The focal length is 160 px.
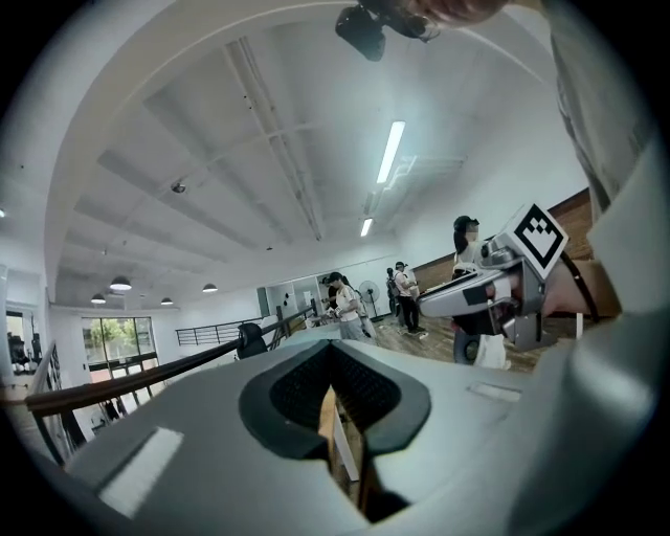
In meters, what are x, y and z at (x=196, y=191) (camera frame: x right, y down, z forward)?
(-2.823, -1.569, 2.458)

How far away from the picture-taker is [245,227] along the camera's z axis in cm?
439.9

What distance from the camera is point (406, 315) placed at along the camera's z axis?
11.130 ft

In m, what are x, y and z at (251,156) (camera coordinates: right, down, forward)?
(-1.391, -1.887, 2.193)

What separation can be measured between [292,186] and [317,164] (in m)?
0.663

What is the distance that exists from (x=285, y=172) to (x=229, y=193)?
50.08 inches

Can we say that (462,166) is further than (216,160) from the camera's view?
Yes

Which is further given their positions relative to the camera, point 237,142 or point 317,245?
point 317,245

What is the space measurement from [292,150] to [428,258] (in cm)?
441.1

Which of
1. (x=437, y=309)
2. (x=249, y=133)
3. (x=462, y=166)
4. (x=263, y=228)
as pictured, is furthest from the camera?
(x=263, y=228)

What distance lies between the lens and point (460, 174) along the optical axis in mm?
2348

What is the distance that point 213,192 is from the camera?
8.739 feet

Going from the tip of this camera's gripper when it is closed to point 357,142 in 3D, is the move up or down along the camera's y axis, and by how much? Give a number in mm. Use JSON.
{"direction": "up", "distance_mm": 2159}

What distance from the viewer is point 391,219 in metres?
5.154

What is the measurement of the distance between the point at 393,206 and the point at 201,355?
197.43 inches

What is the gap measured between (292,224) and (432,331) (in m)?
4.846

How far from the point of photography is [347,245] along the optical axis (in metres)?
6.226

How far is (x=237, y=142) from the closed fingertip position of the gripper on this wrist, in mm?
3035

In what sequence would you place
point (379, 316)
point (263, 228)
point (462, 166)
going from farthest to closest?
point (379, 316)
point (263, 228)
point (462, 166)

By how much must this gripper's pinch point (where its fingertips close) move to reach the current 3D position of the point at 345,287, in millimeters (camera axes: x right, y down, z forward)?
(167, 235, 2117)

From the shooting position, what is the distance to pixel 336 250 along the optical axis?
6.201 metres

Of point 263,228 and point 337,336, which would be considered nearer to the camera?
point 337,336

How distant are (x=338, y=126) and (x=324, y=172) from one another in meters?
1.005

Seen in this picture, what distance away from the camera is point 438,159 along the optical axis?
2.052 metres

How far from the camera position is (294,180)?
9.053ft

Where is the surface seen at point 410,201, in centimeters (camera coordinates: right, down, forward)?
(224.7, -191.5, 414.7)

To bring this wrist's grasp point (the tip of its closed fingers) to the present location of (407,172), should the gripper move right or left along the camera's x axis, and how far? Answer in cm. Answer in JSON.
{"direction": "right", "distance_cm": 120.5}
